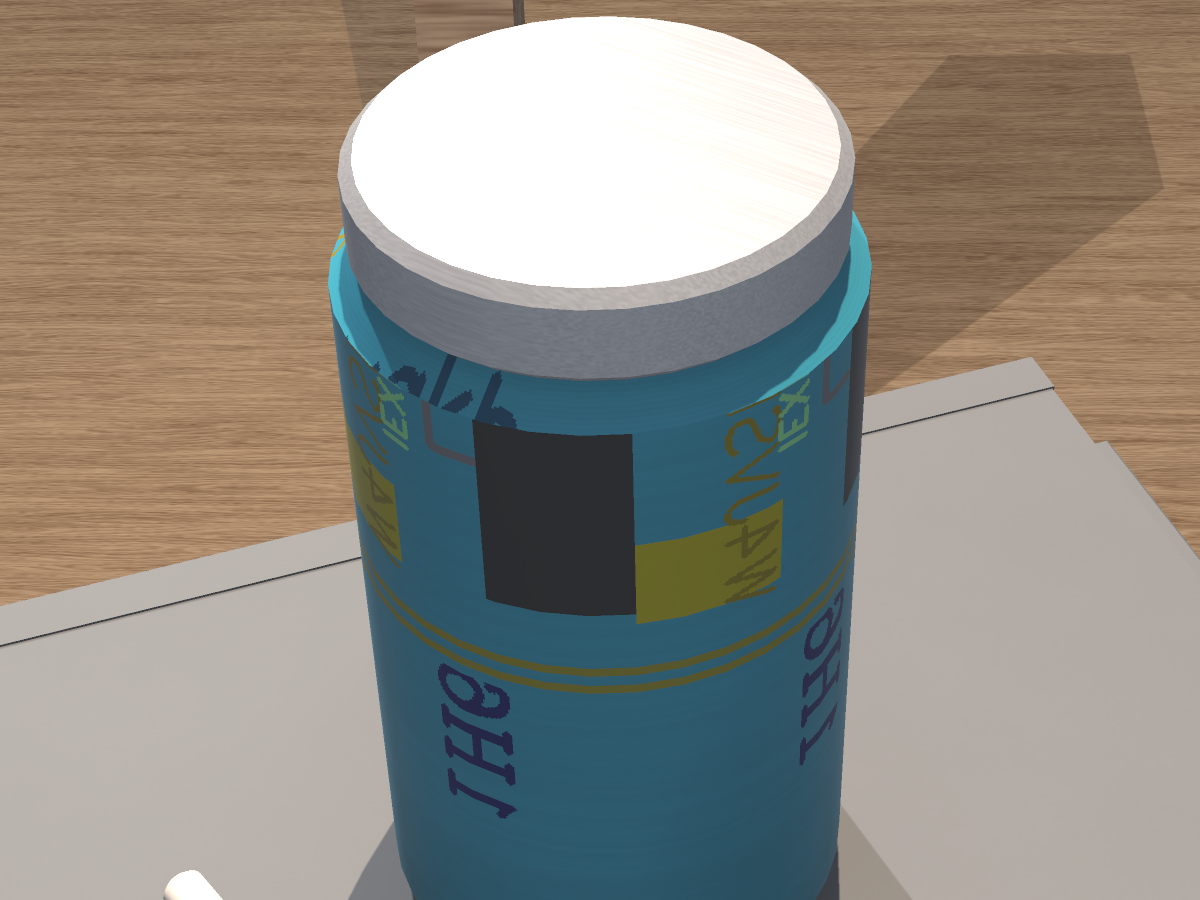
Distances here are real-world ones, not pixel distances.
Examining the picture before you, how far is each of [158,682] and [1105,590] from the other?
0.182 metres

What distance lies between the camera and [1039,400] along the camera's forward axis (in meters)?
0.510

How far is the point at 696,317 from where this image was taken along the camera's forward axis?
1.007 ft

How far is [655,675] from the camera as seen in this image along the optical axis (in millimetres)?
342

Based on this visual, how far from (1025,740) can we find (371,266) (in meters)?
0.177

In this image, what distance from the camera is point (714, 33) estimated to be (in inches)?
13.75

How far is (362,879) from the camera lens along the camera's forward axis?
0.417 m

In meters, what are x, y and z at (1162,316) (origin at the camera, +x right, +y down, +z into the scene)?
(0.625, -0.148, 2.680)

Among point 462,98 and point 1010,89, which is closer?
point 462,98

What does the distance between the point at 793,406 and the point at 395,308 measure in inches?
2.15

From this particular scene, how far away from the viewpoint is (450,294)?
308 mm

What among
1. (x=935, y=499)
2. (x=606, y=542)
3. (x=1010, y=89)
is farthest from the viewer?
(x=1010, y=89)

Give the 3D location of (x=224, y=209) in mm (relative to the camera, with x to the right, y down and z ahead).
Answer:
(-449, -288, 2886)

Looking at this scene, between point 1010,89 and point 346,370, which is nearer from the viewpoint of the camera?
point 346,370

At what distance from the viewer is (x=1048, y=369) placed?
2.614 m

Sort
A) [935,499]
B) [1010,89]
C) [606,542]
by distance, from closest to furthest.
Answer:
[606,542] → [935,499] → [1010,89]

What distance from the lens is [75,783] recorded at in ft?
1.427

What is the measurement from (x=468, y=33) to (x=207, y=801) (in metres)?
1.533

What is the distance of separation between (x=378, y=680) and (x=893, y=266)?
2424 mm

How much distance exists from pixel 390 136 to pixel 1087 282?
2.474 meters

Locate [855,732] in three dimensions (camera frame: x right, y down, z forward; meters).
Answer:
(0.047, 0.051, 0.440)

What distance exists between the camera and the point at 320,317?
2718mm
